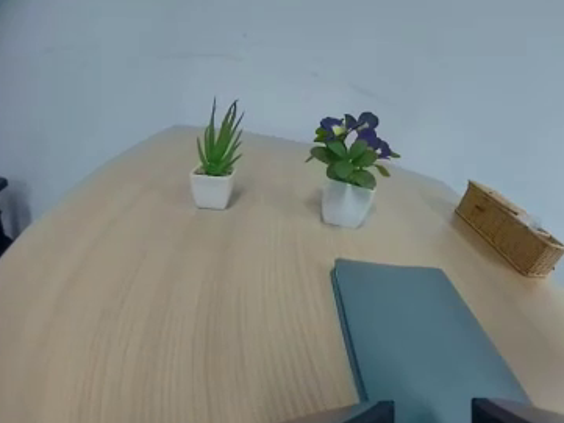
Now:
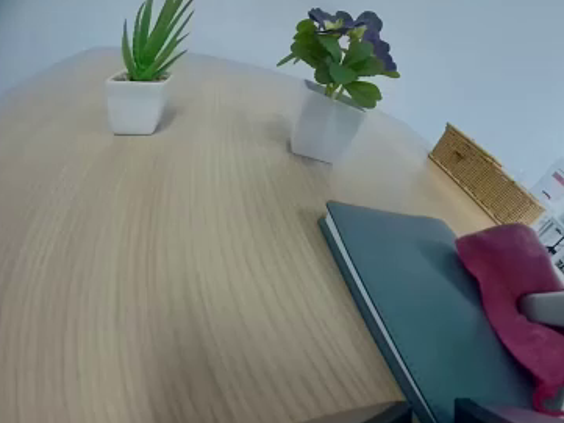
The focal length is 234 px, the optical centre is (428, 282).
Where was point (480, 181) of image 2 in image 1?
[499, 230]
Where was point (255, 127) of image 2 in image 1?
[298, 202]
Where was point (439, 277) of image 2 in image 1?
[418, 314]
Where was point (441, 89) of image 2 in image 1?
[472, 147]
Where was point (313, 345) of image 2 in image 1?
[304, 349]
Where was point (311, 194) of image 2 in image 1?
[330, 253]
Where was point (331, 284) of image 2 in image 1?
[328, 315]
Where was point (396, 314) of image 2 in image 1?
[366, 337]
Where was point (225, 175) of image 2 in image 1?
[272, 240]
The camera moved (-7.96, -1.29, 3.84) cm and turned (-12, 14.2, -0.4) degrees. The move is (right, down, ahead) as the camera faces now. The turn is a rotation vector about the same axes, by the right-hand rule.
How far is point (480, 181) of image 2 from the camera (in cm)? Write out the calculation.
Match in image 1: (499, 230)
Lens distortion: small
Corrected for the turn = (499, 230) rotated by (12, -14.2, 0.4) degrees = (442, 179)
Parallax in x = 442 - 480 = -38 px
Pixels from centre = 442 - 428 = 14 px
Depth = (focal length · move right - pixels from centre · move ahead) / parallax = (234 · (-7.96) - 14 · 3.84) / (-38) = (-1862.64 - 53.76) / (-38) = -1916.4 / (-38) = 50.4 cm
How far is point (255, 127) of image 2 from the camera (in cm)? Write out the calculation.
Match in image 1: (298, 202)
Lens distortion: too large to triangulate
Depth ≈ 20.4 cm
